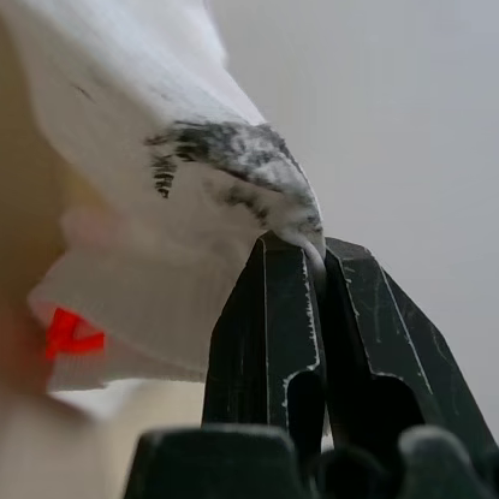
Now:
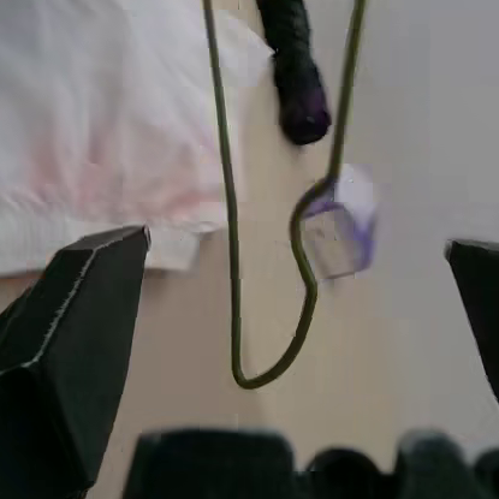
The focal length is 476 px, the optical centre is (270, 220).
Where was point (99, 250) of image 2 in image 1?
on the gripper
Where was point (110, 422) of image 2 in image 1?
on the gripper
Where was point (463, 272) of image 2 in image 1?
on the gripper
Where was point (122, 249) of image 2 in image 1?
on the gripper
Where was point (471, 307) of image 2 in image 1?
on the gripper
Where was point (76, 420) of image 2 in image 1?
on the gripper
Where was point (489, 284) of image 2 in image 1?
on the gripper
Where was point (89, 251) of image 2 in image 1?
on the gripper
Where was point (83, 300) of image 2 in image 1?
on the gripper
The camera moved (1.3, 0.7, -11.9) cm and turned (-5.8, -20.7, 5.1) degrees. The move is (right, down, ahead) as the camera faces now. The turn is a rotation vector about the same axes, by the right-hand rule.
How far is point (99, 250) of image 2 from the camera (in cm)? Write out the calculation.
In image 1: it moves with the camera, so can't triangulate
Depth ≈ 7.6 cm
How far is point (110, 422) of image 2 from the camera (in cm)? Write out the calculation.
In image 1: it moves with the camera, so can't triangulate
Depth ≈ 7.6 cm
